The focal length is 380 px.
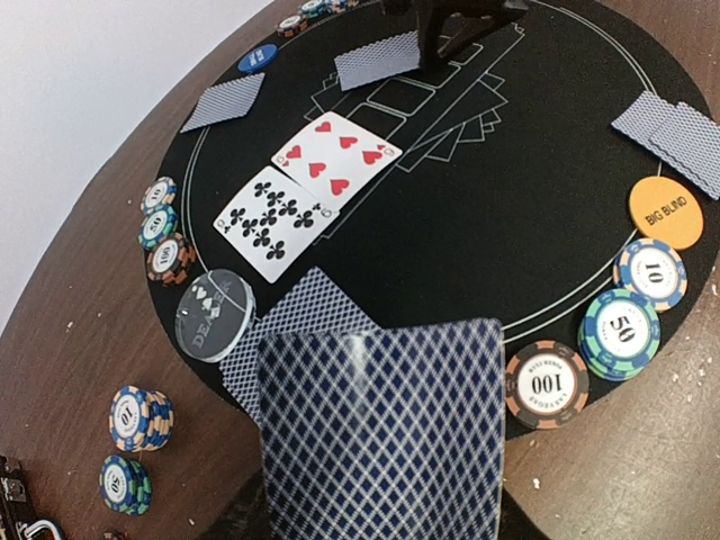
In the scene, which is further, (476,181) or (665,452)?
(476,181)

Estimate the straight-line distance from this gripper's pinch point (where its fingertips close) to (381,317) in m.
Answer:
0.110

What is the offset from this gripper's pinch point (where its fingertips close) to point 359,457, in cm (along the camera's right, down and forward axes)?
(-0.3, -2.4, -3.4)

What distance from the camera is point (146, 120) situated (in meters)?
0.400

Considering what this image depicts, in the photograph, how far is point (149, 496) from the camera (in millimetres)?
193

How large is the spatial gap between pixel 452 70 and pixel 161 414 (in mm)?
323

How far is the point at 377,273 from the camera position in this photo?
0.208 meters

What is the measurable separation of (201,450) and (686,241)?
304mm

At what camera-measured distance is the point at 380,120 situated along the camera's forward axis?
10.15 inches

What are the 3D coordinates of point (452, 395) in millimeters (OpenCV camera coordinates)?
(14, 20, 62)

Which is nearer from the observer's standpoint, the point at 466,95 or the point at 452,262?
the point at 452,262

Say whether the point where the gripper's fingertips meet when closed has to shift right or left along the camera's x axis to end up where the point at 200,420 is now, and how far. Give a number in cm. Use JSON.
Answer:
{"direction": "left", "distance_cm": 10.5}

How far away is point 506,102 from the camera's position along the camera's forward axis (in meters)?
0.233

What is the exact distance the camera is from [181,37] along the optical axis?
1.282 feet

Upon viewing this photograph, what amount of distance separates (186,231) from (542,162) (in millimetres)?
260

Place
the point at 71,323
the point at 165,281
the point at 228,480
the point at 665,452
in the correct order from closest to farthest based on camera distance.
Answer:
the point at 665,452 → the point at 228,480 → the point at 165,281 → the point at 71,323

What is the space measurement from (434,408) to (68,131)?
0.511 m

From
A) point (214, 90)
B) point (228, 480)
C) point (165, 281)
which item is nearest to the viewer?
point (228, 480)

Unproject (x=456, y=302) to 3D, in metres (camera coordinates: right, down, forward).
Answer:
(0.044, 0.011, 0.189)

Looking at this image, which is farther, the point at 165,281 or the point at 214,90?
the point at 214,90

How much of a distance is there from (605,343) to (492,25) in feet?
0.624

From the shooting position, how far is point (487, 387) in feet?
0.211

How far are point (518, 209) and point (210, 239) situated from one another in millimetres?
209

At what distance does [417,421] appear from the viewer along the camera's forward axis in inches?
2.38

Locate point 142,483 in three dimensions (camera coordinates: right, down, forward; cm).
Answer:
(-15.0, 13.3, 19.4)

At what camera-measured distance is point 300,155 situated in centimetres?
26.4

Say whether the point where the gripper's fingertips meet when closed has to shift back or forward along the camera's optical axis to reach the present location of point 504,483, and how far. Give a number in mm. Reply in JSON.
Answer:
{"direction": "forward", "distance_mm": 56}
